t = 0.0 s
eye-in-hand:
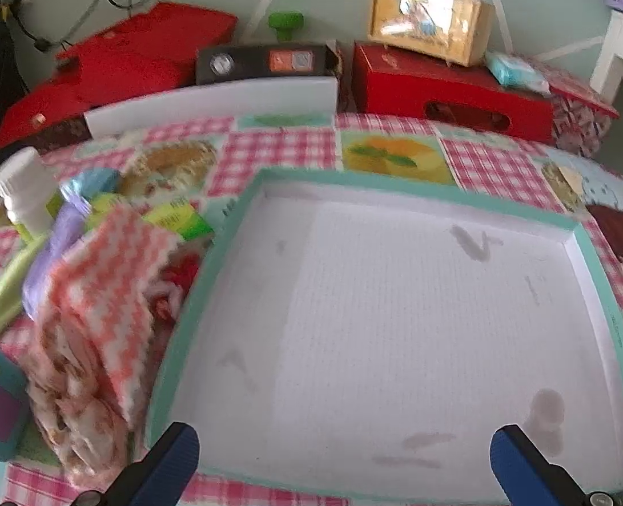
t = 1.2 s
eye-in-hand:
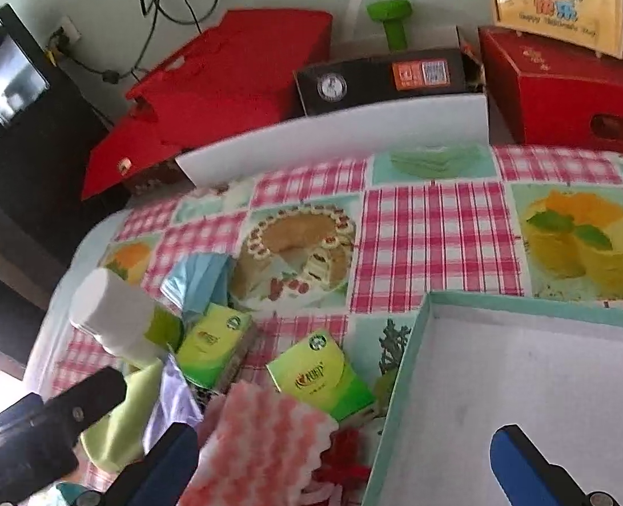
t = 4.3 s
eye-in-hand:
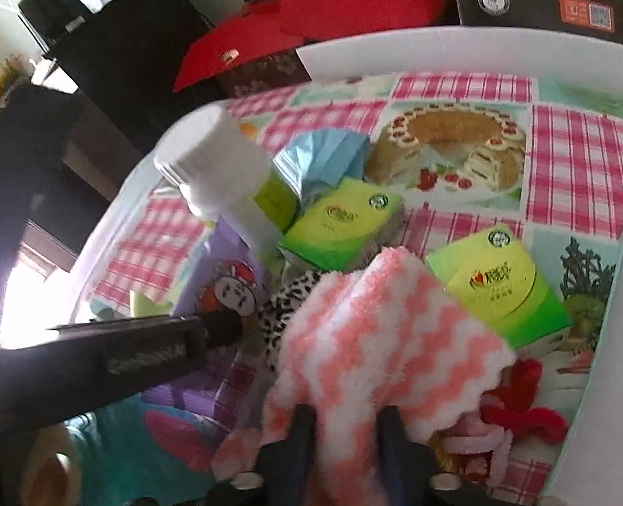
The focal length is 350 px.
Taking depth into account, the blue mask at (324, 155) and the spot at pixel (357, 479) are 19cm apart.
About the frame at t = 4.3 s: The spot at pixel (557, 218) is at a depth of 16cm.
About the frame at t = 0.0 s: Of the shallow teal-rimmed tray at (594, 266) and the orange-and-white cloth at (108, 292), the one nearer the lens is the orange-and-white cloth.
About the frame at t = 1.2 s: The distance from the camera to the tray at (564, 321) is 17cm.
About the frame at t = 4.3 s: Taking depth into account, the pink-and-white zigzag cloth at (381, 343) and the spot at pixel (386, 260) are 3cm apart.
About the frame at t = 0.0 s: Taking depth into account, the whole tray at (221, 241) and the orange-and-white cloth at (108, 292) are 8cm apart.
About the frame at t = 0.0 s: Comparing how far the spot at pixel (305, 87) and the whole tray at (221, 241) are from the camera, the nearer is the whole tray at (221, 241).
